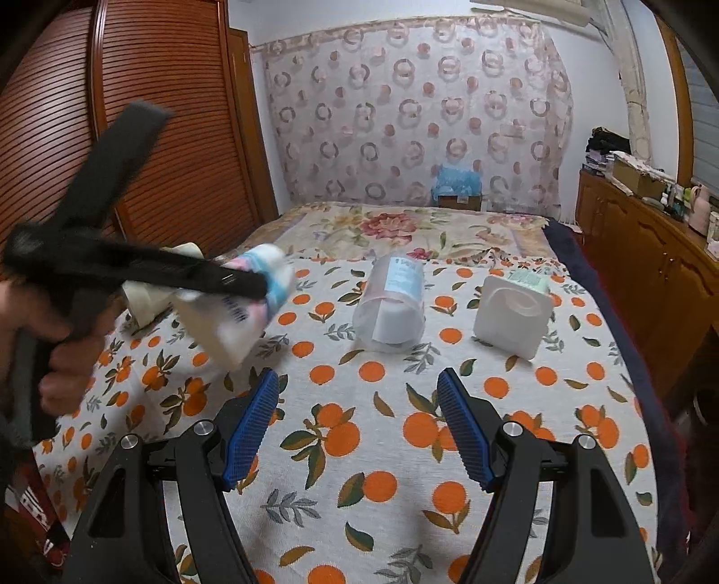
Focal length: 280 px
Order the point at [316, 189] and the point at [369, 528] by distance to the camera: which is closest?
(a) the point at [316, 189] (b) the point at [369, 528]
b

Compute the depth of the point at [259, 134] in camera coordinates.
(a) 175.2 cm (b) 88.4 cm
a

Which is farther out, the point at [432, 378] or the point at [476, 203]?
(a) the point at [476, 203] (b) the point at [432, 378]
a

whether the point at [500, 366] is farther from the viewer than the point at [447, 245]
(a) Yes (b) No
b

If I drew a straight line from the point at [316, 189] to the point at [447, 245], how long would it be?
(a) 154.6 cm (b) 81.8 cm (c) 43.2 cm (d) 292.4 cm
a

